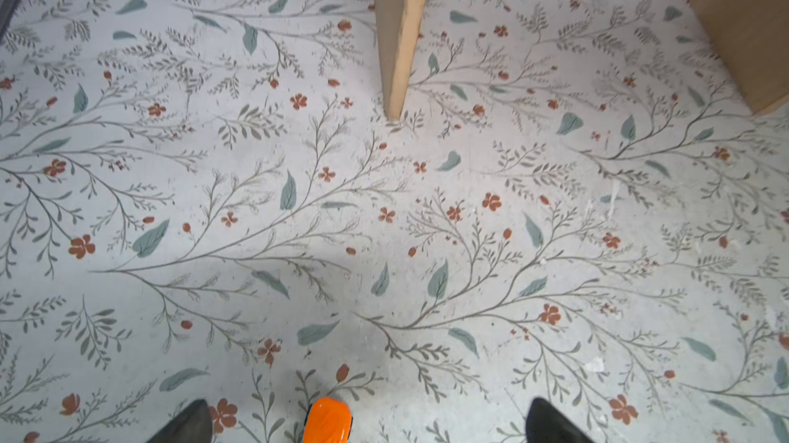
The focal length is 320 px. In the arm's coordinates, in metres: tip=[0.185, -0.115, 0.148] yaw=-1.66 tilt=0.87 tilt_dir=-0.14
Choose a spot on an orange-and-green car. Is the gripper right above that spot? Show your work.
Orange-and-green car: at (325, 441)
Where the gripper would land: (353, 396)
Gap right in the image ≈ -0.017 m
Gap up in the image ≈ -0.020 m
Image right, in the arm's axes = (cos(yaw), sin(yaw)) = (cos(-1.66), sin(-1.66)) = (-0.089, -0.996)
Image up, in the arm's axes = (-sin(yaw), cos(yaw)) = (0.996, -0.089)
Move = gap right × image right + gap up × image up = -0.017 × (-0.089, -0.996) + (-0.020) × (0.996, -0.089) = (-0.018, 0.019) m
New position = tip + move = (0.185, -0.115) + (-0.018, 0.019) = (0.167, -0.096) m
Length of the move = √((-0.018)² + 0.019²) = 0.026 m
Lined up (within 0.02 m)? 0.026 ≥ 0.02, so no
